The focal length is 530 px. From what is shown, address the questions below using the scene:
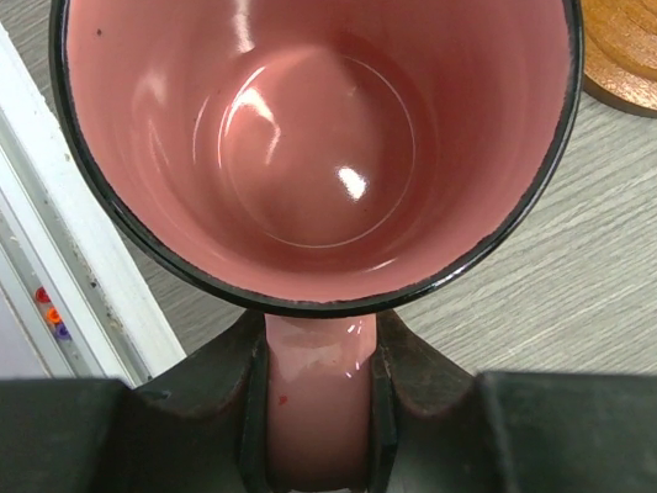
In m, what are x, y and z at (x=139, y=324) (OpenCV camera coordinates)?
(-0.077, 0.032, 0.219)

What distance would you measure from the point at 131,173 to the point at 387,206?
0.220 ft

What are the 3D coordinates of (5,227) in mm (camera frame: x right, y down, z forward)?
(-139, -8, 228)

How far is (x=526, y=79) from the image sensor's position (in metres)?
0.09

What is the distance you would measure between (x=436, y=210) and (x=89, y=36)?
0.250 feet

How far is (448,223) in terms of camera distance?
10.5 cm

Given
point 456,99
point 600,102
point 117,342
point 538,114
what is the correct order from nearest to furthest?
point 538,114 → point 456,99 → point 600,102 → point 117,342

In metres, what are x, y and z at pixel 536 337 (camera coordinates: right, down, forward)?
(0.083, 0.036, 0.212)

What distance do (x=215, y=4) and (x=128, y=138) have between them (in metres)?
0.04

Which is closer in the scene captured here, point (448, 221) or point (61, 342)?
point (448, 221)

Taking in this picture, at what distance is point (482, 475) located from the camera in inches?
1.21

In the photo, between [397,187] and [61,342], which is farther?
[61,342]

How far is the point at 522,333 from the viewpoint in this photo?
0.695 ft

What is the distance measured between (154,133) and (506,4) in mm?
71

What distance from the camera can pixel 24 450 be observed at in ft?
0.10

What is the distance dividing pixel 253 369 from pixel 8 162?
0.626 feet

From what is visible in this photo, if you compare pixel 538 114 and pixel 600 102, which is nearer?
pixel 538 114

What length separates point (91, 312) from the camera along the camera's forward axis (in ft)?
0.75

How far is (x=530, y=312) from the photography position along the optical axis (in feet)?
0.69

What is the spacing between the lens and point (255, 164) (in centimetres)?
13.5

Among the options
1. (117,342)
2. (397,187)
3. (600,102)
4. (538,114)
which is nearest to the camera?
(538,114)

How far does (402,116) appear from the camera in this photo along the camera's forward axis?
135mm
